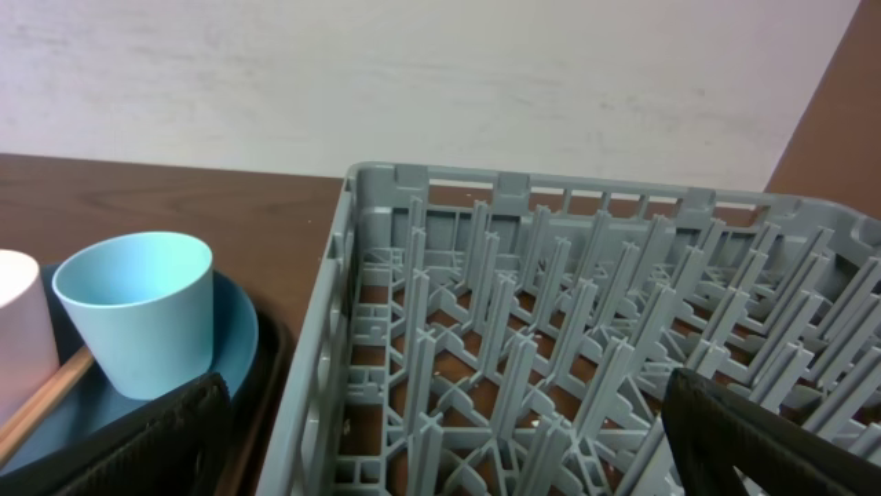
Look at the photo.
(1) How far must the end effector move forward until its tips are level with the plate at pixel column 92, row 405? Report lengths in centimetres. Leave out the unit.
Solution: 12.7
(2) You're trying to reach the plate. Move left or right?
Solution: left
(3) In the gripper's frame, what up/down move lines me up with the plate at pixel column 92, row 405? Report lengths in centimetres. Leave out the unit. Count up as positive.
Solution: -12.5
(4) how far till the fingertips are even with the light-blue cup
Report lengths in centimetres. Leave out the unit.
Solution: 16.9
